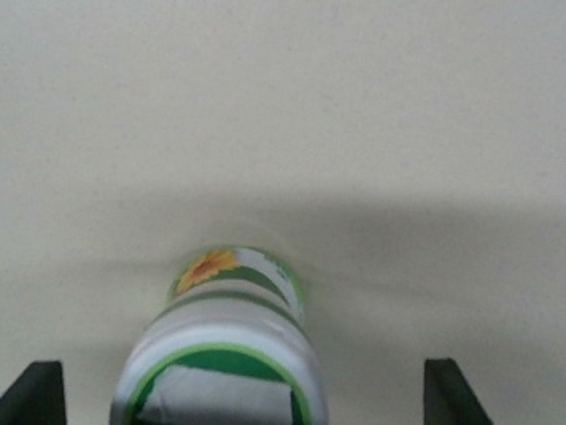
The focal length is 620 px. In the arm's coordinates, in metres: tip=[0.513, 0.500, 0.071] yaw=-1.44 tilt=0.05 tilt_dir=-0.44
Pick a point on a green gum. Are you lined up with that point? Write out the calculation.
Green gum: at (226, 405)
Spot straight below the gripper: (247, 364)
Gap right in the image ≈ -0.005 m
Gap up in the image ≈ -0.005 m
Image right, in the arm's axes = (cos(yaw), sin(yaw)) = (cos(-1.44), sin(-1.44)) = (0.130, -0.991)
Image up, in the arm's axes = (-sin(yaw), cos(yaw)) = (0.991, 0.130)
Move = gap right × image right + gap up × image up = -0.005 × (0.130, -0.991) + (-0.005) × (0.991, 0.130) = (-0.006, 0.004) m
Goal = tip + move = (0.513, 0.500) + (-0.006, 0.004) = (0.507, 0.504) m
Distance to move = √((-0.006)² + 0.004²) = 0.007 m
Lined up (within 0.02 m)? 0.007 < 0.02, so yes
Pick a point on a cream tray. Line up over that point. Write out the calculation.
Cream tray: at (248, 11)
Spot straight below the gripper: (247, 364)
Gap right in the image ≈ -0.001 m
Gap up in the image ≈ 0.099 m
Image right, in the arm's axes = (cos(yaw), sin(yaw)) = (cos(-1.44), sin(-1.44)) = (0.130, -0.991)
Image up, in the arm's axes = (-sin(yaw), cos(yaw)) = (0.991, 0.130)
Move = gap right × image right + gap up × image up = -0.001 × (0.130, -0.991) + 0.099 × (0.991, 0.130) = (0.098, 0.014) m
Goal = tip + move = (0.513, 0.500) + (0.098, 0.014) = (0.611, 0.514) m
Distance to move = √(0.098² + 0.014²) = 0.099 m
Already lined up (within 0.02 m)? 0.099 ≥ 0.02, so no
